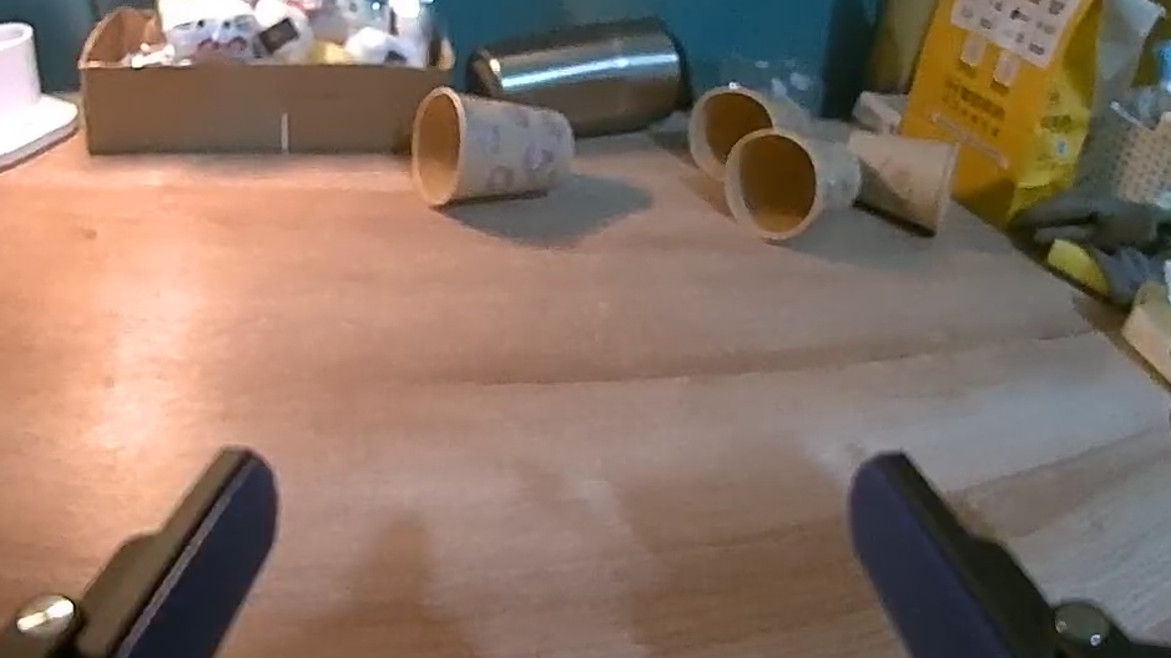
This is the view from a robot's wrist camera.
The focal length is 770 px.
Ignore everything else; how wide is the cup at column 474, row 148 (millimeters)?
56 millimeters
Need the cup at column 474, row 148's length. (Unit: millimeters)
101 millimeters
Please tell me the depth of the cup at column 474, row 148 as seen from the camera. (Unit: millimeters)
422 millimeters
